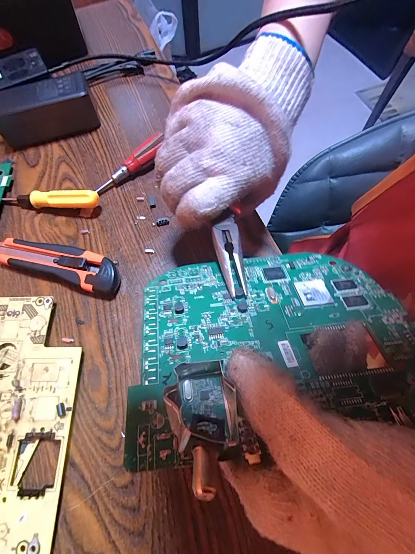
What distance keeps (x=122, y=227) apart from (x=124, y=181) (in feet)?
0.22

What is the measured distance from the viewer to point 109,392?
23.6 cm

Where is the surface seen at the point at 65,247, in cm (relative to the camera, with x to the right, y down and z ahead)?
(-15.2, -3.2, 27.9)

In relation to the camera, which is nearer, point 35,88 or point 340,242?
point 35,88

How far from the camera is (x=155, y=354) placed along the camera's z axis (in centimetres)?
14.9

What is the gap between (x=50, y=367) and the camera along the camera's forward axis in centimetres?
23.5

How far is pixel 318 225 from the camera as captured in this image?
63.8cm

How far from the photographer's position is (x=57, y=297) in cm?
27.2

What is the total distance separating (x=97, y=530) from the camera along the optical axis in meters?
0.20

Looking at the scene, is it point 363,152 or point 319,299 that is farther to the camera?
point 363,152

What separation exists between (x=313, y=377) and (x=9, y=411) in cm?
24.3

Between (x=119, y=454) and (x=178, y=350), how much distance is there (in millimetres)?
134

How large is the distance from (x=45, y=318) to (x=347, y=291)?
0.26 m

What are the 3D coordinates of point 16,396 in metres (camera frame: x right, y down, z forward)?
(-0.165, 0.103, 0.224)

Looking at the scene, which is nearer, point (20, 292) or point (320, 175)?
point (20, 292)

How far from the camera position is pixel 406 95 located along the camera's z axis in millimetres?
1334

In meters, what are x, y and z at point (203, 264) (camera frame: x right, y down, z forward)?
(-0.003, -0.009, 0.195)

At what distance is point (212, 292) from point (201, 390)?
63 millimetres

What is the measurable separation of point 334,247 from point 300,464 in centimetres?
42.8

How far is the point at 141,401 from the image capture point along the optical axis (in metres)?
0.13

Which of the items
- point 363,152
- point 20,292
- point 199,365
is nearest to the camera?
point 199,365

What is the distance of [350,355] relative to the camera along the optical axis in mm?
144

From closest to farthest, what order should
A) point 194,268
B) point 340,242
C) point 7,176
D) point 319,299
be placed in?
1. point 319,299
2. point 194,268
3. point 7,176
4. point 340,242
